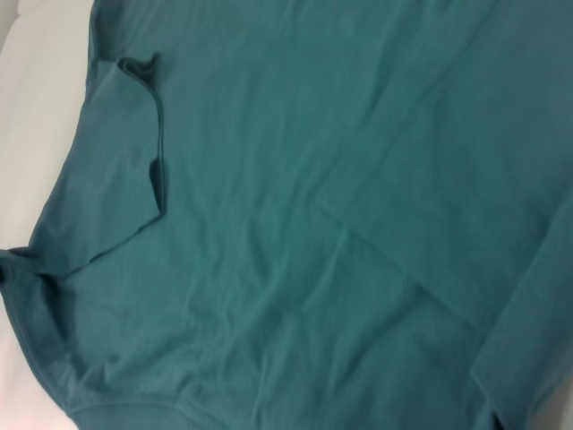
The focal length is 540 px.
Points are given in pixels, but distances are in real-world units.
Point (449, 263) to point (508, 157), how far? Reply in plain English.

Straight-line distance, point (449, 263) to point (508, 157): 4.9 centimetres.

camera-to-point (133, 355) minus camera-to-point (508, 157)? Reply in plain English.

How much farther point (133, 355) is than point (508, 157) from the camera: 12.4 centimetres.

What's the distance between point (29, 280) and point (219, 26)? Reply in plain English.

The distance separating point (29, 280) and point (219, 26) is roughly 26.3 centimetres.

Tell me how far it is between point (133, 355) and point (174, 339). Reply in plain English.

The Euclidean distance from point (133, 355) to point (174, 339) measures 3.8 centimetres.

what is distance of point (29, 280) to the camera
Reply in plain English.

In this image, the depth of point (29, 280) is roughly 46.0 centimetres.

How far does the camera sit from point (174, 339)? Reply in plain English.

Measured from the camera, point (174, 339) is 32.6 centimetres away.

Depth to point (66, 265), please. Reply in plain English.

Looking through the camera, point (66, 265) is about 44.3 centimetres away.

